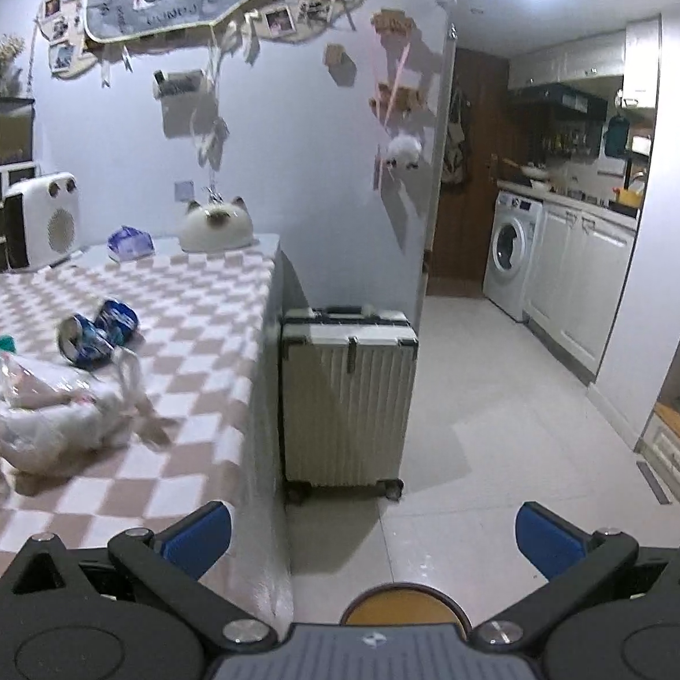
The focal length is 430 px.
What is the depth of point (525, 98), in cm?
236.5
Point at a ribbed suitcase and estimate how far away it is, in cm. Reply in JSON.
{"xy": [346, 360], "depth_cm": 106.9}
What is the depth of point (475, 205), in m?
3.062
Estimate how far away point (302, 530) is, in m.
1.207
